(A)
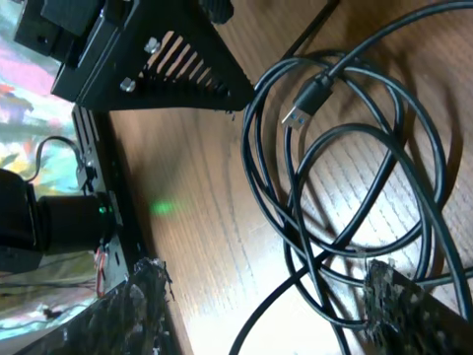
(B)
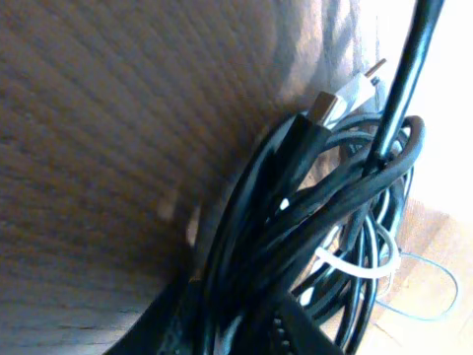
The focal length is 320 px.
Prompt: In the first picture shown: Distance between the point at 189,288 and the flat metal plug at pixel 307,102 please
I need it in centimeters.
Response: 21.0 centimetres

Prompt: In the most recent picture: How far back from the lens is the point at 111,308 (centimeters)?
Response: 8.1 centimetres

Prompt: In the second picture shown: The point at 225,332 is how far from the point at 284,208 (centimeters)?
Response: 3.4 centimetres

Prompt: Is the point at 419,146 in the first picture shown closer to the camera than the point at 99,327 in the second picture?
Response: no

